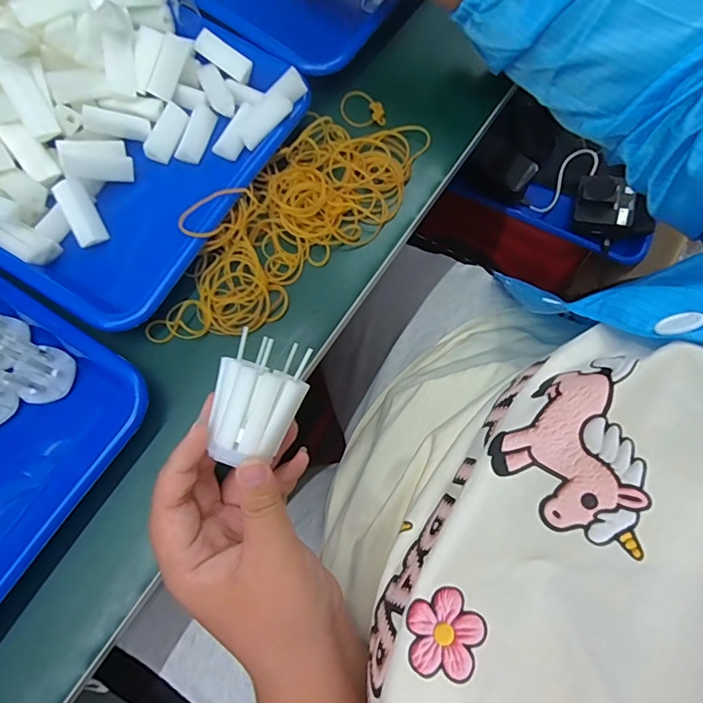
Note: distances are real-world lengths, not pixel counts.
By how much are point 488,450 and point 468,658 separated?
89mm

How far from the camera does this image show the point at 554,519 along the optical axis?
0.692 ft

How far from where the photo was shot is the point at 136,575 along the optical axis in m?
0.303

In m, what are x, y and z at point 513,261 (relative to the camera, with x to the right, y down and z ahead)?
(0.260, -0.145, 0.758)

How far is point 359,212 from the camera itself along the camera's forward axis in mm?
368

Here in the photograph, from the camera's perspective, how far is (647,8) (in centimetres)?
29.8

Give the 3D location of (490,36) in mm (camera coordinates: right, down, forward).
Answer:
(99, -223, 335)

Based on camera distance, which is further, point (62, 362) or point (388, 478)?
point (388, 478)

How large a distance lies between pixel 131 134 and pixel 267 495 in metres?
0.292

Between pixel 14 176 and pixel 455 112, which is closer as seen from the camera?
pixel 14 176

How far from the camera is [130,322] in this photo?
318 millimetres

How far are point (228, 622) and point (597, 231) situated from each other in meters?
0.638

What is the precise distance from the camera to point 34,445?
319 millimetres

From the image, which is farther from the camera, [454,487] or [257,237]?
[257,237]

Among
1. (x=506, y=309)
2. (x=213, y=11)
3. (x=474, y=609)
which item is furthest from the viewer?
(x=506, y=309)

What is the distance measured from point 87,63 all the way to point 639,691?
46.0cm

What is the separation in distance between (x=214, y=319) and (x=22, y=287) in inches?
4.95

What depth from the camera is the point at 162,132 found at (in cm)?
36.5

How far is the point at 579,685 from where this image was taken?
6.98 inches

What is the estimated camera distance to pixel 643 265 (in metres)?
0.632

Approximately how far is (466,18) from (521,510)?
33.6 cm

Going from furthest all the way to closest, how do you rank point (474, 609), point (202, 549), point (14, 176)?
point (14, 176) > point (202, 549) > point (474, 609)

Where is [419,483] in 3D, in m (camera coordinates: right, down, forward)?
(0.048, 0.092, 0.331)
